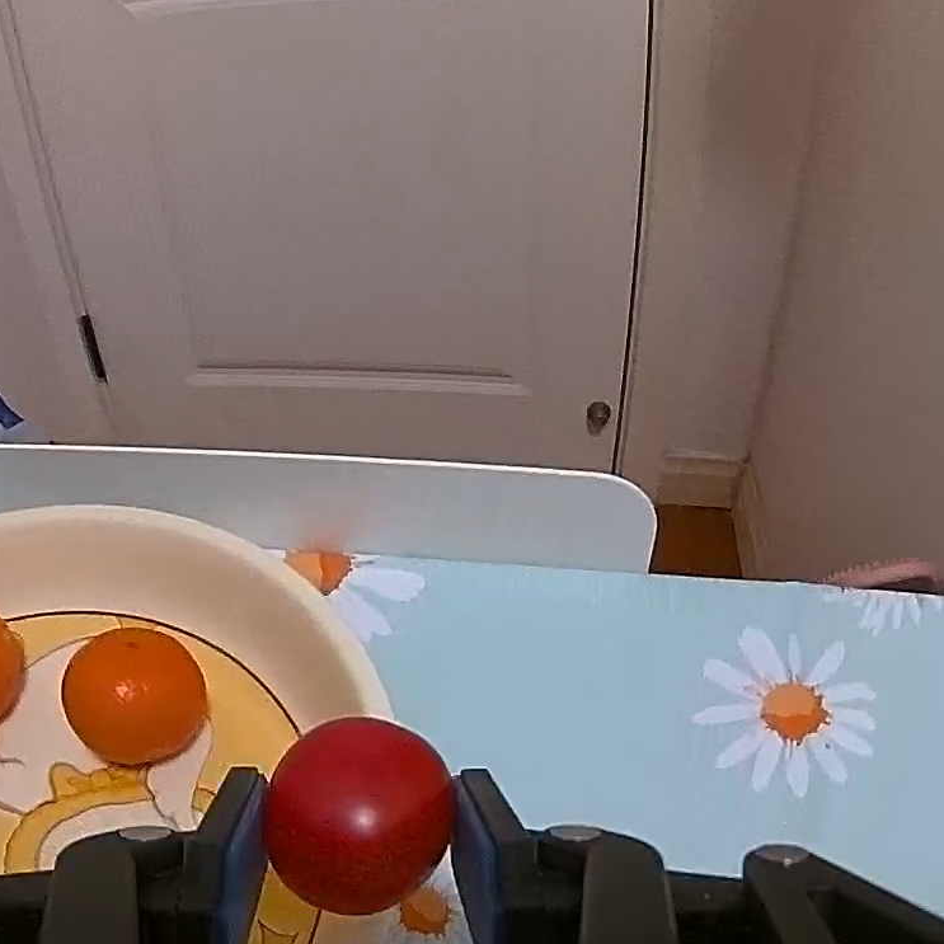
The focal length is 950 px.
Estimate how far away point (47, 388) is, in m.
1.340
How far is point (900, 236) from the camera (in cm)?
68.7
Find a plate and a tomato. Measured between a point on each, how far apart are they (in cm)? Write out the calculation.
Plate: at (10, 792), depth ≈ 23.9 cm
Tomato: at (356, 826), depth ≈ 12.8 cm
Offset in the image plane ≈ 9.6 cm
Depth offset = 23.9 − 12.8 = 11.1 cm
Straight-line distance = √(offset in the image plane² + depth offset²) = √(9.6² + 11.1²) = 14.7 cm
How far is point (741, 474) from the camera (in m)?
1.321
